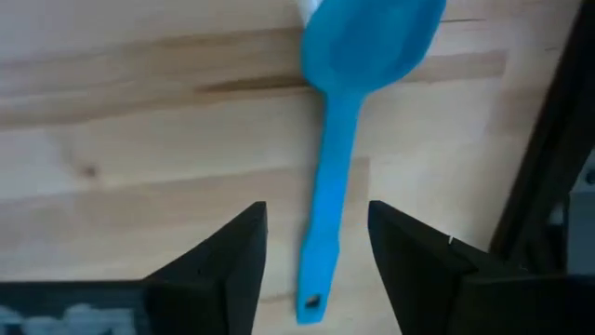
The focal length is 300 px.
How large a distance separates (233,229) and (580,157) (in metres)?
0.151

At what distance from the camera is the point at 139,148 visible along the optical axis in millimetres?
125

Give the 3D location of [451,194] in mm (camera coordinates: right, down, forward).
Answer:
(82, 16, 159)

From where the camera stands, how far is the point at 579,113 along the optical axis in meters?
0.127

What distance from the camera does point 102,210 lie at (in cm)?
13.9

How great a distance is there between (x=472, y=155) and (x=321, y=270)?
10.0 cm

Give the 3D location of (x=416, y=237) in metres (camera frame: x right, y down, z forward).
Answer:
(0.030, 0.018, 0.075)

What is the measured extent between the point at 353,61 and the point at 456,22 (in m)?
0.043

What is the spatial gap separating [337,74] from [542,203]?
127 mm

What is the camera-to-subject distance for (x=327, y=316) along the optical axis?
204 mm

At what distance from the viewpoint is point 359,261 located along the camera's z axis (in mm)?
178

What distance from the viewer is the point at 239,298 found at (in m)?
0.069

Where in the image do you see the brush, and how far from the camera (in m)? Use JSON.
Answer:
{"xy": [344, 130], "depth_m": 0.127}

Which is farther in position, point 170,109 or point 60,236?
point 60,236

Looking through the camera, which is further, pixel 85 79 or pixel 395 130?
pixel 395 130

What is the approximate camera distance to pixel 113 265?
0.515 ft

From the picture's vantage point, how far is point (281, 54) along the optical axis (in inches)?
4.42

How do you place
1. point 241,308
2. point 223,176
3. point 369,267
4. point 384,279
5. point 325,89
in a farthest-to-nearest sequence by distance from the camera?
point 369,267
point 223,176
point 325,89
point 384,279
point 241,308
